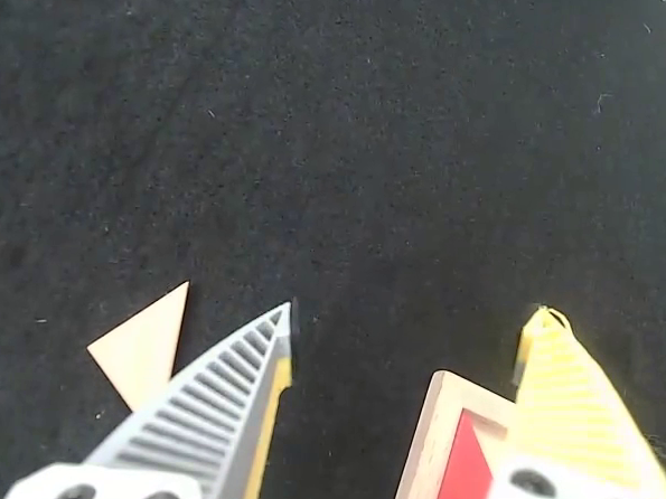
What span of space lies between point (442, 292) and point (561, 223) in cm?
7.3

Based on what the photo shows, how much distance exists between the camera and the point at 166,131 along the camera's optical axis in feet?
0.60

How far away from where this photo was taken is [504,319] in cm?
20.7

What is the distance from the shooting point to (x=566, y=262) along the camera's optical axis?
0.23 metres

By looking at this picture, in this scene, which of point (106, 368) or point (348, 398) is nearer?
point (106, 368)

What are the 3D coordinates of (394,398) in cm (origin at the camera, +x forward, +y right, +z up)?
(18.2, 2.2, -5.3)

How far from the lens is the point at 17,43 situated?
174mm

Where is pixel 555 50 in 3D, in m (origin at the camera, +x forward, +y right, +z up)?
(0.263, 0.115, 0.102)

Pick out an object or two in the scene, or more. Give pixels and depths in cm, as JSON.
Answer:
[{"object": "pale triangle", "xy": [148, 341], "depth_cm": 15.8}]

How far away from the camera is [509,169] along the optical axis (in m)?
0.23

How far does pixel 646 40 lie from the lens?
291 mm

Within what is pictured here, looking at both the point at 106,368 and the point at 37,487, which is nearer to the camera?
the point at 37,487

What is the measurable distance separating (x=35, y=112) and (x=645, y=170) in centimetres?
27.2

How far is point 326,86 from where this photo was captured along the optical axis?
21.0 cm

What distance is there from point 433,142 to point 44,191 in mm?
151

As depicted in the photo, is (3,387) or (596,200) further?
(596,200)

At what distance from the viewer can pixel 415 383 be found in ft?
0.61

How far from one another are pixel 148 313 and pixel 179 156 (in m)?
0.06
